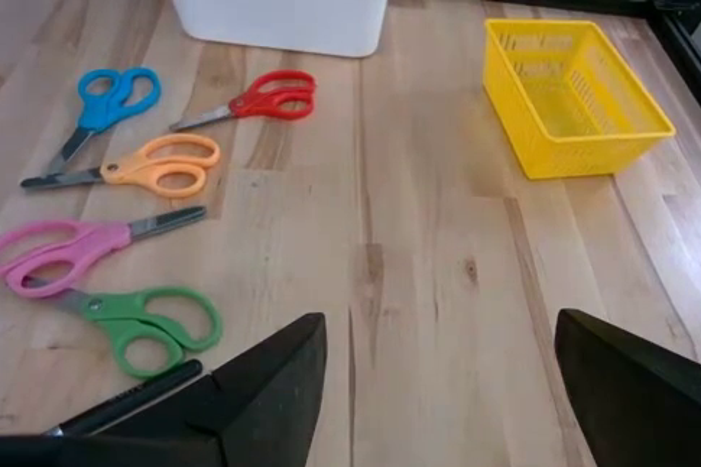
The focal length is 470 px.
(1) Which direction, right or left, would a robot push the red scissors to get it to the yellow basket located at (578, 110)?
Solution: right
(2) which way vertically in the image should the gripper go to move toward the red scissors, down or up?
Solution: up
